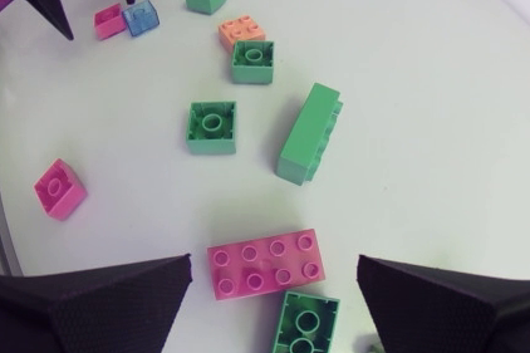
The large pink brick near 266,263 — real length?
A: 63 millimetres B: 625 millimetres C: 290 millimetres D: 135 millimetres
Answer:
A
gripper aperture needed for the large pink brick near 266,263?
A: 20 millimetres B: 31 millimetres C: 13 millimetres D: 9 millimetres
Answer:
B
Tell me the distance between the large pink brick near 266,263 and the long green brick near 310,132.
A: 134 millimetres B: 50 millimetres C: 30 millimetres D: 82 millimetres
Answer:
D
